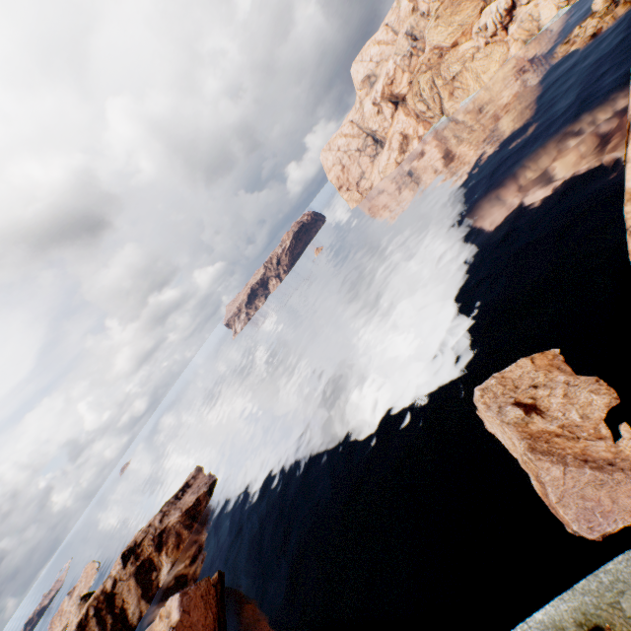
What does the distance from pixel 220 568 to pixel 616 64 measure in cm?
9859

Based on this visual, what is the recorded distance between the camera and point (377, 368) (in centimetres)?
4931

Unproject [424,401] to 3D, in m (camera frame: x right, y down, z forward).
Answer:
(12.72, 10.07, 36.84)

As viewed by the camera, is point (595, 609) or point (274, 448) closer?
point (595, 609)

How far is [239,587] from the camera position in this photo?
43.7 metres

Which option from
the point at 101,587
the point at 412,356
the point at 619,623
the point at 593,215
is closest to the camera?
the point at 619,623

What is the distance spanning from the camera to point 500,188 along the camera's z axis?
52.4m

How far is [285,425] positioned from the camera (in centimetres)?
6366

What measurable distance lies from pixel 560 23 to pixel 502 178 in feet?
198

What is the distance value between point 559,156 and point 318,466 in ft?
184

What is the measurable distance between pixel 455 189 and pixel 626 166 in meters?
48.9

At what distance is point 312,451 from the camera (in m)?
49.8

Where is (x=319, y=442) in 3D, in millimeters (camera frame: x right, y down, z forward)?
(697, 19902, 49562)

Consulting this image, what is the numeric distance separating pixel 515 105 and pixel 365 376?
67949 millimetres

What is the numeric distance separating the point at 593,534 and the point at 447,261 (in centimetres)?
4004

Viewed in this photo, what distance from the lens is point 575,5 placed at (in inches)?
3004

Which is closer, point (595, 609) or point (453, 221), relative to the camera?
point (595, 609)

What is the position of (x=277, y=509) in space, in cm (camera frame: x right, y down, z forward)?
(-574, 2928, 4769)

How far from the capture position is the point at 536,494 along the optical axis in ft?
73.9

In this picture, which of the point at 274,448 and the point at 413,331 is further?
the point at 274,448

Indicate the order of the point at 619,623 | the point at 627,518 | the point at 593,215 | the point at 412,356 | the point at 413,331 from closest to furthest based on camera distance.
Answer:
the point at 619,623, the point at 627,518, the point at 593,215, the point at 412,356, the point at 413,331

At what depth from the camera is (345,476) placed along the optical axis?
1570 inches

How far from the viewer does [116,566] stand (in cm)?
6600
